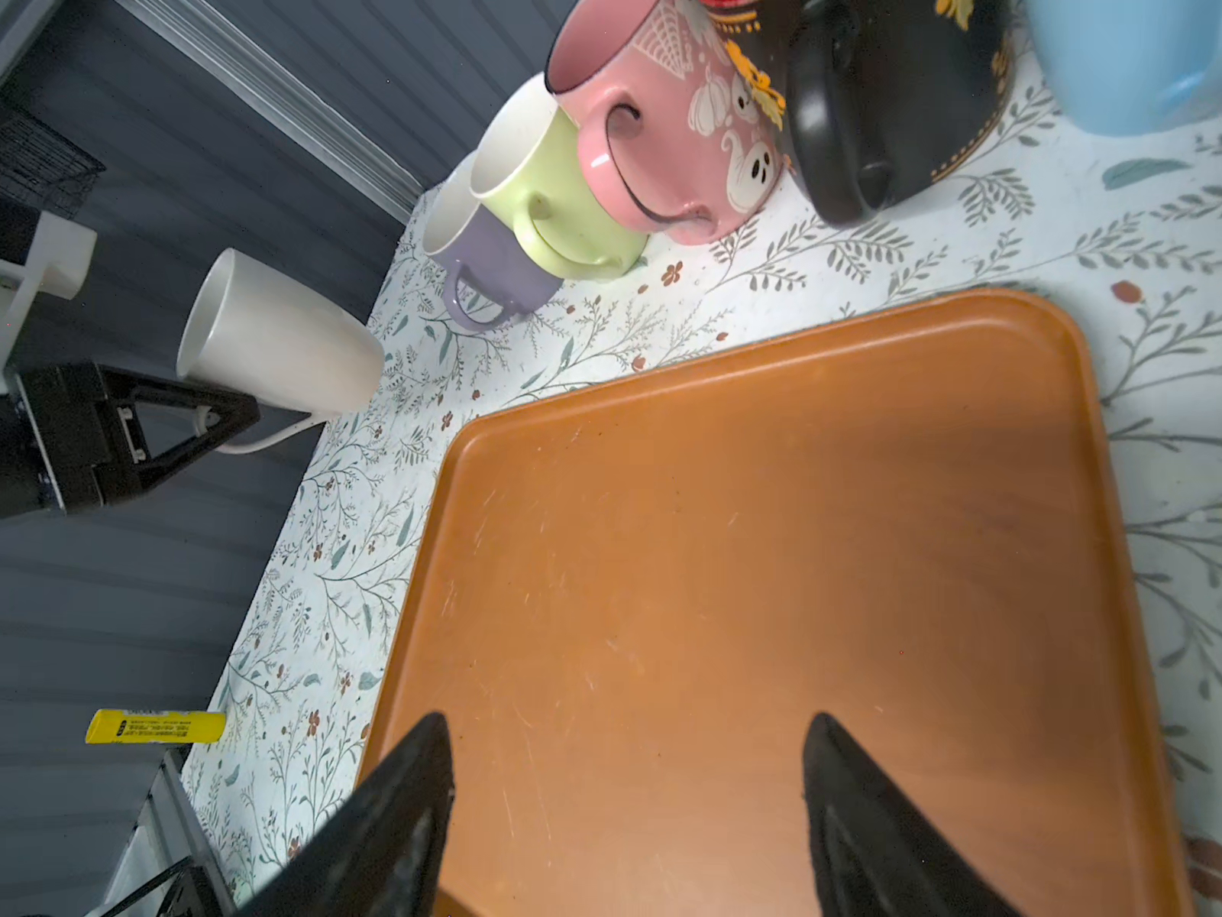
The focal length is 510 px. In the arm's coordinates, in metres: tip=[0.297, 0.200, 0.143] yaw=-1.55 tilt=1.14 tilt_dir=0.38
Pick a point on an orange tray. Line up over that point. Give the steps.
Orange tray: pixel (768, 533)
Going straight down, the gripper lands at: (835, 758)
Offset right in the image ≈ -0.011 m
Offset up in the image ≈ 0.081 m
Image right, in the arm's axes = (cos(yaw), sin(yaw)) = (cos(-1.55), sin(-1.55)) = (0.021, -1.000)
Image up, in the arm's axes = (-sin(yaw), cos(yaw)) = (1.000, 0.021)
Move = offset right · image right + offset up · image up = -0.011 · (0.021, -1.000) + 0.081 · (1.000, 0.021) = (0.081, 0.013) m
Target = tip + move = (0.297, 0.200) + (0.081, 0.013) = (0.378, 0.213) m
Distance to move = √(0.081² + 0.013²) = 0.082 m
Lined up before the move (within 0.02 m)? 0.082 ≥ 0.02, so no
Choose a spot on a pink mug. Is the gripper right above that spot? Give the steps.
Pink mug: pixel (677, 150)
Going straight down, the gripper lands at: (835, 758)
Offset right in the image ≈ -0.002 m
Offset up in the image ≈ 0.248 m
Image right, in the arm's axes = (cos(yaw), sin(yaw)) = (cos(-1.55), sin(-1.55)) = (0.021, -1.000)
Image up, in the arm's axes = (-sin(yaw), cos(yaw)) = (1.000, 0.021)
Move = offset right · image right + offset up · image up = -0.002 · (0.021, -1.000) + 0.248 · (1.000, 0.021) = (0.248, 0.007) m
Target = tip + move = (0.297, 0.200) + (0.248, 0.007) = (0.545, 0.207) m
Distance to move = √(0.248² + 0.007²) = 0.248 m
Lined up (within 0.02 m)? 0.248 ≥ 0.02, so no
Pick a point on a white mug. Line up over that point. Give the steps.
White mug: pixel (269, 341)
Going straight down, the gripper lands at: (835, 758)
Offset right in the image ≈ -0.245 m
Offset up in the image ≈ 0.207 m
Image right, in the arm's axes = (cos(yaw), sin(yaw)) = (cos(-1.55), sin(-1.55)) = (0.021, -1.000)
Image up, in the arm's axes = (-sin(yaw), cos(yaw)) = (1.000, 0.021)
Move = offset right · image right + offset up · image up = -0.245 · (0.021, -1.000) + 0.207 · (1.000, 0.021) = (0.202, 0.249) m
Target = tip + move = (0.297, 0.200) + (0.202, 0.249) = (0.499, 0.449) m
Distance to move = √(0.202² + 0.249²) = 0.321 m
Lined up before the move (within 0.02 m)? 0.321 ≥ 0.02, so no
